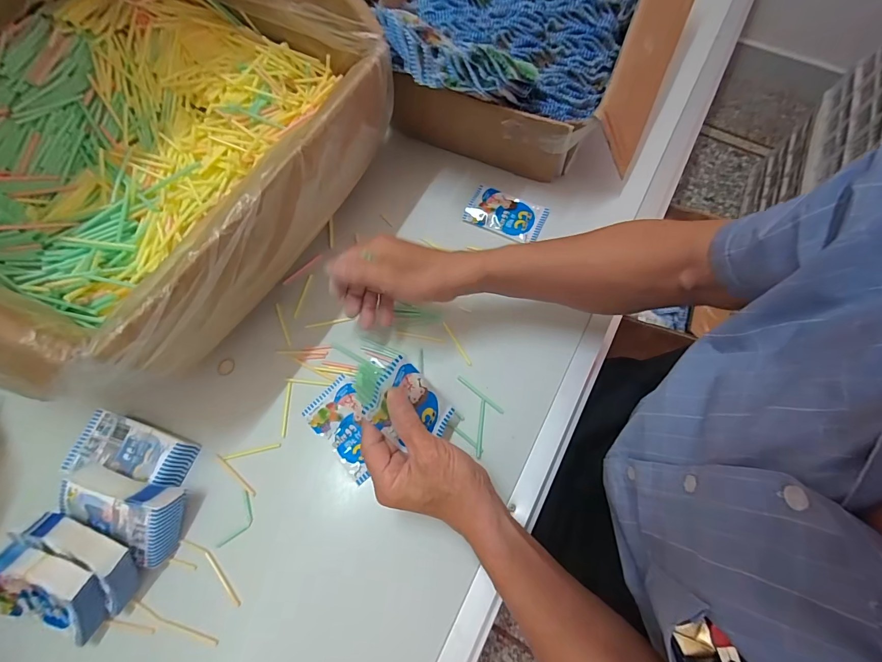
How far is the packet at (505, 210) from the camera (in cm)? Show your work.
Edges: (468, 202), (541, 230)
Actual span ~ 10.7 cm
Apparent span = sqrt((541 - 468)**2 + (230 - 202)**2) = 78 px
Focal length ~ 390 px
Depth = focal length * actual span / apparent span = 390 * 10.7 / 78 = 53.5 cm
